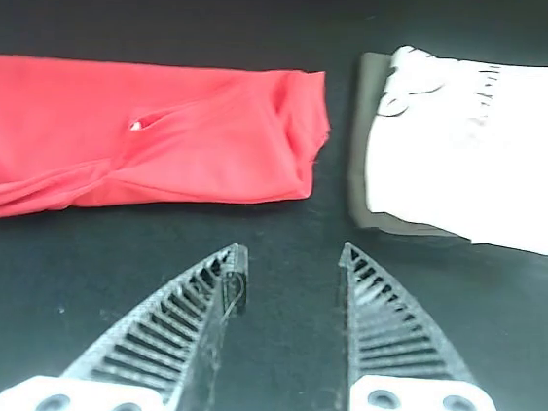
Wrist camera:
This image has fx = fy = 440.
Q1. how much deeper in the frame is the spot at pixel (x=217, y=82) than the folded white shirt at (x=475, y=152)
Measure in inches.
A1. It's 2.0 inches deeper.

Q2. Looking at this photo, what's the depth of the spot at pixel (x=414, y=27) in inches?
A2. Estimated at 15.8 inches.

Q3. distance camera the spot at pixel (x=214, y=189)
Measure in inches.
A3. I'd estimate 13.2 inches.

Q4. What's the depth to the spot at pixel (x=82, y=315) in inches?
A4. That's 12.6 inches.

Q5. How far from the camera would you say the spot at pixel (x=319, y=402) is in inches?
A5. Around 12.6 inches.

